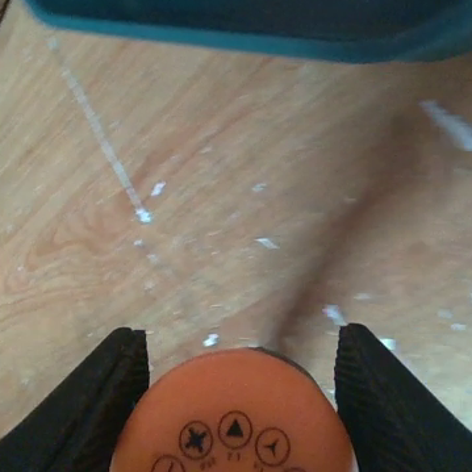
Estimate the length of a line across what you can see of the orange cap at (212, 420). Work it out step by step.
Actual size ≈ 2.5 cm
Opposite edges: (129, 420), (339, 420)
Size in pixels = 339 − 129 = 210 px
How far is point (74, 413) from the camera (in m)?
0.064
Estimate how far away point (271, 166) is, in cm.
23.5
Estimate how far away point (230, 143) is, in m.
0.250
